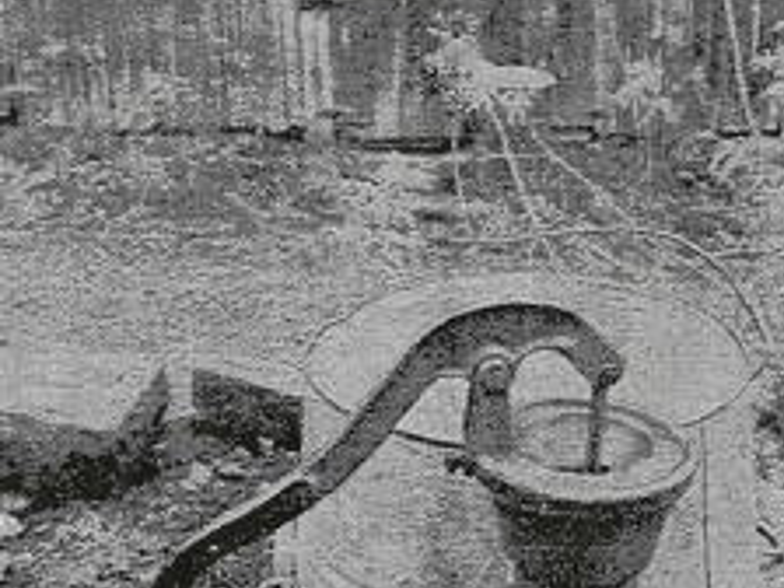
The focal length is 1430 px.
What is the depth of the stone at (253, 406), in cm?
426.2
